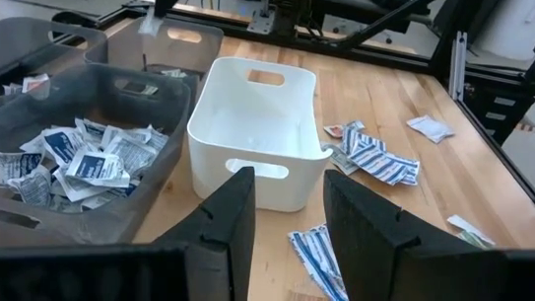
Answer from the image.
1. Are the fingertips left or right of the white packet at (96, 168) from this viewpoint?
Right.
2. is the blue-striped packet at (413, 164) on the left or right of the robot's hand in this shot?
Right.
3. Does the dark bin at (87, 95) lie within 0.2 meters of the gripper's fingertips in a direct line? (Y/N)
N.
